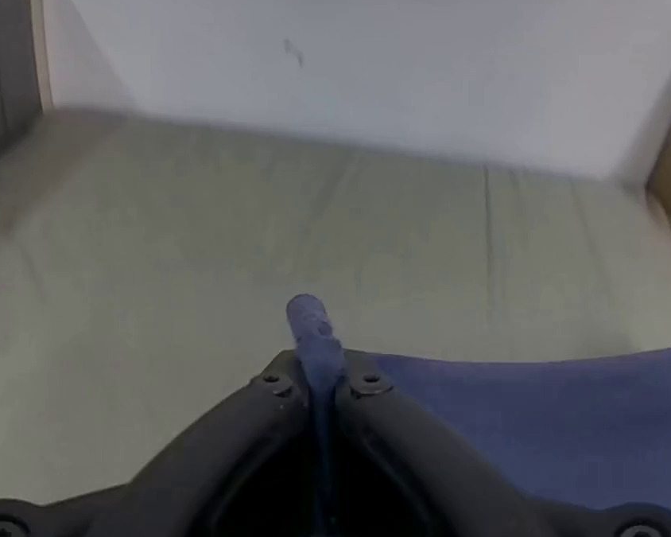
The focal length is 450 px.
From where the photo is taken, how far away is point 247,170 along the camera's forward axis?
0.782 meters

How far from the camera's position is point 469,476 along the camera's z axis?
2.71 inches

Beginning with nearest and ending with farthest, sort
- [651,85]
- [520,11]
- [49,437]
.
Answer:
[49,437] < [520,11] < [651,85]

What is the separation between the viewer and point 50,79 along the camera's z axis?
0.856 metres

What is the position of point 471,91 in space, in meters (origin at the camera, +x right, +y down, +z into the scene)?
(0.290, -0.360, 0.861)

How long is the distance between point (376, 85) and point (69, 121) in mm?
676

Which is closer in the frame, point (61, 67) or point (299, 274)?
point (299, 274)

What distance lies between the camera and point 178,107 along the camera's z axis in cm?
90.4

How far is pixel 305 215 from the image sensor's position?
2.311ft

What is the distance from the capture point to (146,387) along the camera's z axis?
44.4 cm

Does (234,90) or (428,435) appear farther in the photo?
(234,90)

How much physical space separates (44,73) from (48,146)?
0.781 ft

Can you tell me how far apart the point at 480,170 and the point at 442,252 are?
0.319 meters

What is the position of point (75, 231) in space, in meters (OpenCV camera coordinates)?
(-0.378, -0.037, 0.591)

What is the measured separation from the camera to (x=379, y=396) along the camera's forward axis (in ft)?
0.304

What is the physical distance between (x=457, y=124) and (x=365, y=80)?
225mm

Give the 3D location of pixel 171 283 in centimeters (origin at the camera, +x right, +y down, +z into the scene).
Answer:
(-20.8, 2.5, 55.7)

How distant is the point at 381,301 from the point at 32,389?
42.7cm

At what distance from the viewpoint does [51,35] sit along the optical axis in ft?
2.580

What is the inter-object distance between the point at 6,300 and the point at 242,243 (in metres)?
0.334

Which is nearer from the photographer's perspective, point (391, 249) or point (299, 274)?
point (299, 274)

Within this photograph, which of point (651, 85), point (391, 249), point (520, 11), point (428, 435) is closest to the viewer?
point (428, 435)

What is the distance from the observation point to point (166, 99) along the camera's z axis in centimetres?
89.0
